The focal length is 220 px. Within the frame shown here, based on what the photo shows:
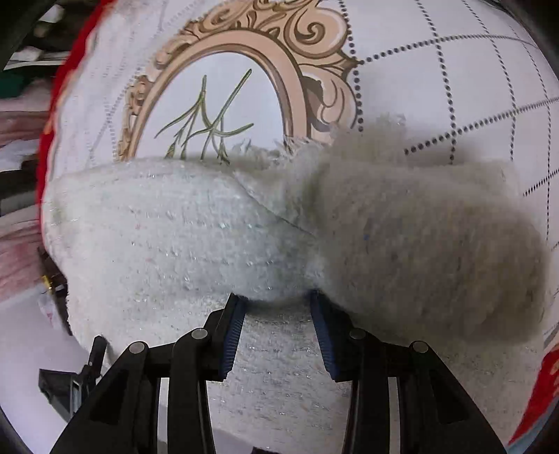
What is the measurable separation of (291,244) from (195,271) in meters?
0.055

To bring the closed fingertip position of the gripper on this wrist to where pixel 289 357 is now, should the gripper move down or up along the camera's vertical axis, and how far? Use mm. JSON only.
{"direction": "down", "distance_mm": 28}

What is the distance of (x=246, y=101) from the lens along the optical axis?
124mm

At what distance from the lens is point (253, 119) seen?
0.415 ft

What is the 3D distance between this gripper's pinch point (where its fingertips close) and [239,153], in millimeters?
97

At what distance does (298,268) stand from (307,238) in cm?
1.5

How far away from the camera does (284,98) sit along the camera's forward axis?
0.385 feet

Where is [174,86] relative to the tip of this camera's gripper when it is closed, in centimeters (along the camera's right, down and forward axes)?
(-8.7, -16.3, 0.1)

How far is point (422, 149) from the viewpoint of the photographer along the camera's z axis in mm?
101

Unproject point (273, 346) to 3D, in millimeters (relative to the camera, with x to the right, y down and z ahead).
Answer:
(-2, 59, 104)

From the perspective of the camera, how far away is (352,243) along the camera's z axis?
0.294 ft

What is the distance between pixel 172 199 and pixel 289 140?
0.080 meters

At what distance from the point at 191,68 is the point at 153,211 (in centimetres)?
12.0

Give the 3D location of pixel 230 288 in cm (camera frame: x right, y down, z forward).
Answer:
(-2.5, 2.7, 10.9)

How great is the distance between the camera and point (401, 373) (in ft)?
0.179

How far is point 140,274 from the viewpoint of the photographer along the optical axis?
0.123 metres

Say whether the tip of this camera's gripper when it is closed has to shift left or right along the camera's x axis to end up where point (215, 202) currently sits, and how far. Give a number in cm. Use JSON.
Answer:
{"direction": "left", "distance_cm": 3.3}

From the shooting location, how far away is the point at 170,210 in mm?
112

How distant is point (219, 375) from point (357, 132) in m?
0.139

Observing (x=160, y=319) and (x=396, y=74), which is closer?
(x=396, y=74)

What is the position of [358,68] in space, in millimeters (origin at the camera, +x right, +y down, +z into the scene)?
(51, -107, 96)

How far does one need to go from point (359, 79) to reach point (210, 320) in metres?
0.157

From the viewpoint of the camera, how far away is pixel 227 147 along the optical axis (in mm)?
137
